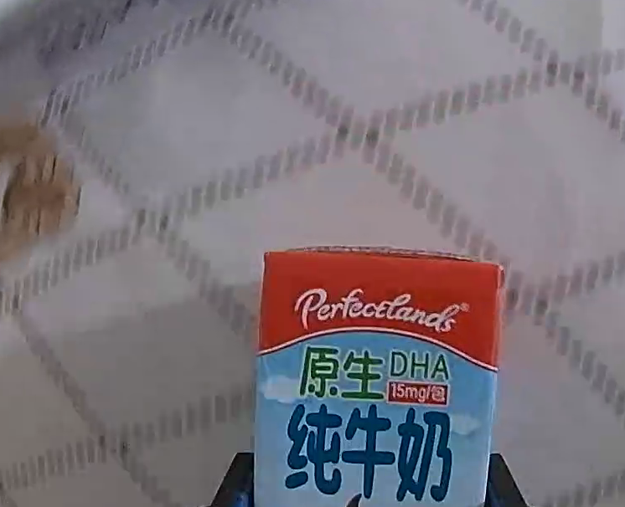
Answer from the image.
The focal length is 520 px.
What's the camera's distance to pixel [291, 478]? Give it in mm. 90 millimetres.
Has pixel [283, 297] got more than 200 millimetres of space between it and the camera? No.
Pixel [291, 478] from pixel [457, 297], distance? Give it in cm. 4.6 centimetres.
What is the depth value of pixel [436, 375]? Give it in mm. 89 millimetres.
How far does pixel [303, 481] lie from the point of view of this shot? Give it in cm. 8.9 centimetres.
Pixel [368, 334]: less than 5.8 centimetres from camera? No.
